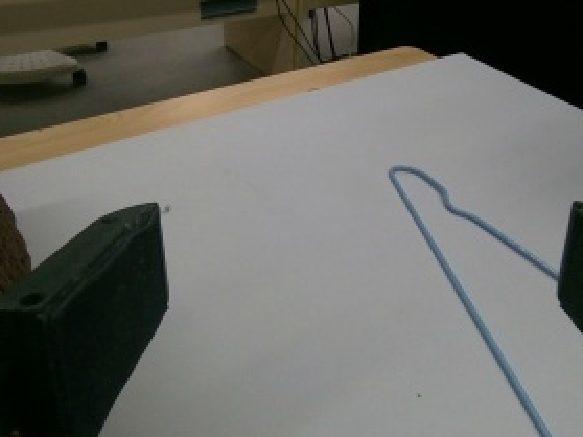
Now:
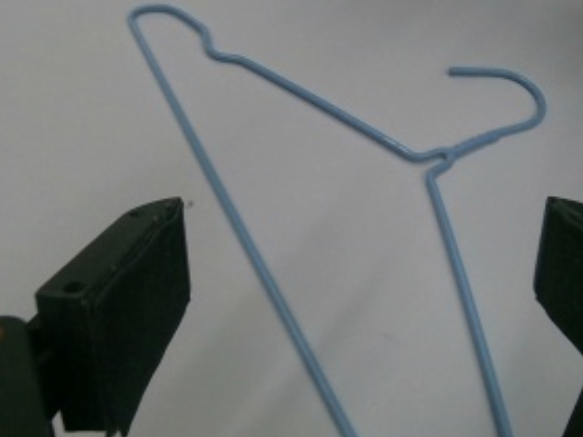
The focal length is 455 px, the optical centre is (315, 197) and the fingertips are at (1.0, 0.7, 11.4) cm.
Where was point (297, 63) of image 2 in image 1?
[512, 226]
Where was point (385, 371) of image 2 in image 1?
out of view
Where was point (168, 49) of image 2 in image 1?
[418, 199]
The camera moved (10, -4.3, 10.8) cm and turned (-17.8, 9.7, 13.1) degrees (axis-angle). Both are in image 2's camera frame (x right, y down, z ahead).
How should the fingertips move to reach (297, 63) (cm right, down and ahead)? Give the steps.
In image 1: (512, 226)
Lens distortion: small
With the camera's turn undone = (512, 226) rotated by (17.8, -9.7, -13.1) degrees = (418, 49)
Parallax in x = 418 - 297 = 121 px
Pixels from centre = 418 - 315 = 103 px
Depth = (focal length * move right - pixels from centre * move ahead) / parallax = (455 * 10 - 103 * 10.8) / 121 = (4550 - 1112.4) / 121 = 3437.6 / 121 = 28.4 cm
Right of the camera = (x - centre x) * depth / focal length = (297 - 315) * 28.4 / 455 = -1.1 cm
Down from the camera = (y - centre y) * depth / focal length = (63 - 197) * 28.4 / 455 = -8.4 cm
From the fingertips = (right, down, depth) - fingertips = (-1.1, -8.4, 28.4) - (1.0, 0.7, 11.4) = (-2.1, -9.1, 17.0) cm
Would closing now pinch that exact spot? no
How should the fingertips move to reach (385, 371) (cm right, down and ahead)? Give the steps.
In image 1: out of view, so can't triangulate
Depth by eye: about 18.3 cm
Right of the camera = (x - centre x) * depth / focal length = (385 - 315) * 18.3 / 455 = 2.8 cm
Down from the camera = (y - centre y) * depth / focal length = (371 - 197) * 18.3 / 455 = 7.0 cm
From the fingertips = (right, down, depth) - fingertips = (2.8, 7.0, 18.3) - (1.0, 0.7, 11.4) = (1.8, 6.3, 6.9) cm
Would closing now pinch that exact spot? no
